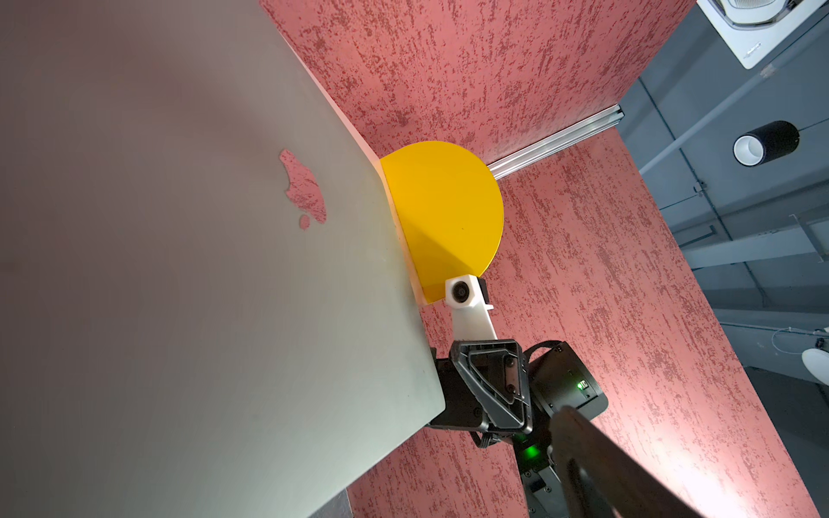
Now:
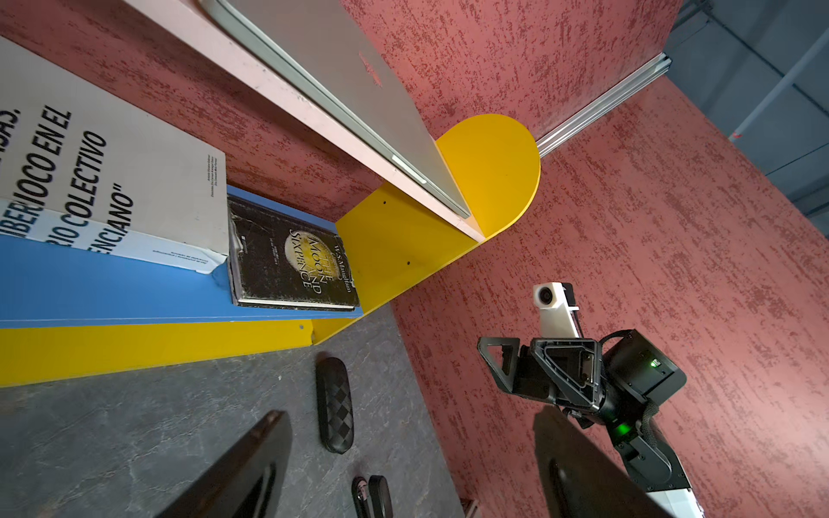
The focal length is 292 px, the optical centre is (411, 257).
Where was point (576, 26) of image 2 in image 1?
[557, 58]
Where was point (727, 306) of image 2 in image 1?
[632, 365]
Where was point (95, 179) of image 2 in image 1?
out of view
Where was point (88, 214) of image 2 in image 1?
out of view
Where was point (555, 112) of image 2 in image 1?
[512, 140]
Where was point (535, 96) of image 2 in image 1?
[498, 122]
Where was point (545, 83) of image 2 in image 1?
[510, 111]
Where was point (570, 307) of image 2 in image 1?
moved
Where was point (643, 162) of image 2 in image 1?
[584, 210]
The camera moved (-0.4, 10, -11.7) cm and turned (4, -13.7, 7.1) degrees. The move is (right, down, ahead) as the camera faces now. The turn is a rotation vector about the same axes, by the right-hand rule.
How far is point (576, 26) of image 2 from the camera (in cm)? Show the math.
Same point in image 1: (557, 58)
Lens distortion: small, but non-square pixels can throw off triangulation
Depth ~ 52.5 cm
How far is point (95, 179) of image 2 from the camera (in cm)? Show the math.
Same point in image 1: out of view, so can't triangulate
Depth ~ 25.7 cm
